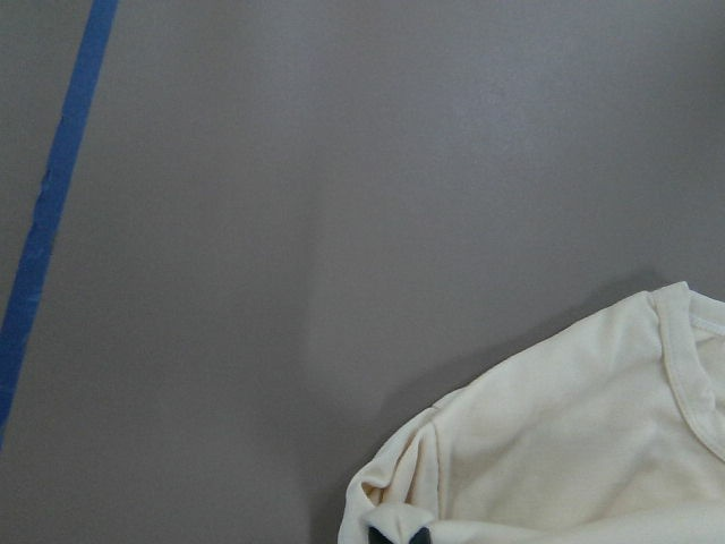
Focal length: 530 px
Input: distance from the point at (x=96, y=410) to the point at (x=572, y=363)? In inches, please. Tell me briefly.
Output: From the point at (x=96, y=410) to the point at (x=572, y=363) it is 7.6in.
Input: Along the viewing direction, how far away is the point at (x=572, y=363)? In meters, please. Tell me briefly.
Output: Seen from the camera, the point at (x=572, y=363) lies at a depth of 0.231m.
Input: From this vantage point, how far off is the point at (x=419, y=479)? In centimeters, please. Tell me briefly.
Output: Looking through the camera, the point at (x=419, y=479) is about 20.2cm away.
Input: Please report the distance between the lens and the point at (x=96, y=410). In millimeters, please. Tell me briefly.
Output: The point at (x=96, y=410) sits 193mm from the camera.
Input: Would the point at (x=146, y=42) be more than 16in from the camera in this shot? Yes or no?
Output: no
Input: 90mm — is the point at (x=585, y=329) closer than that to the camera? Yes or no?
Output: no
